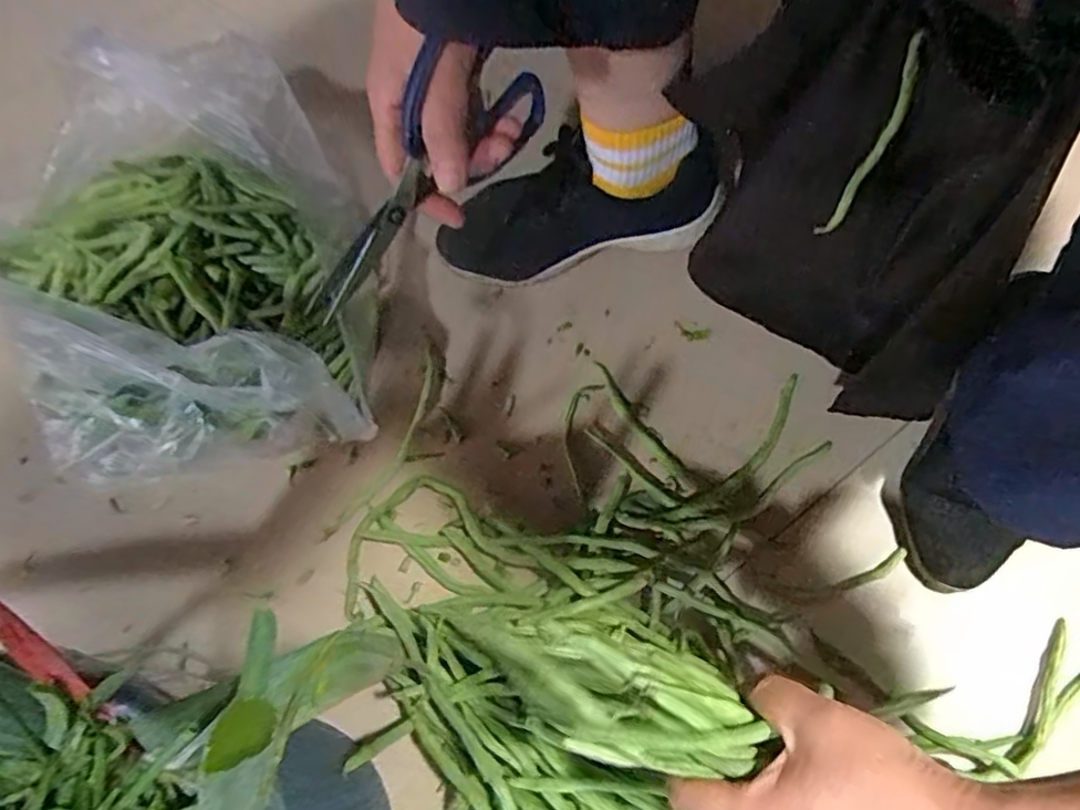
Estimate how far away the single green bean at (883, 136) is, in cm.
42.0
